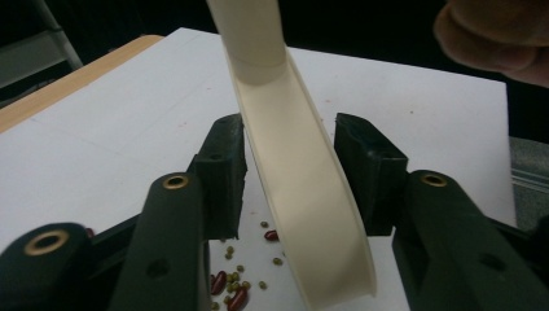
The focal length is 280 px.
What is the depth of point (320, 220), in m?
0.084
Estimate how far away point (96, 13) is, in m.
1.458
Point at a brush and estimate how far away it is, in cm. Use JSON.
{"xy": [304, 201], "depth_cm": 8.7}
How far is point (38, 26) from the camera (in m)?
1.320
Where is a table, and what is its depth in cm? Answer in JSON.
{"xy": [117, 143], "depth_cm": 29.6}
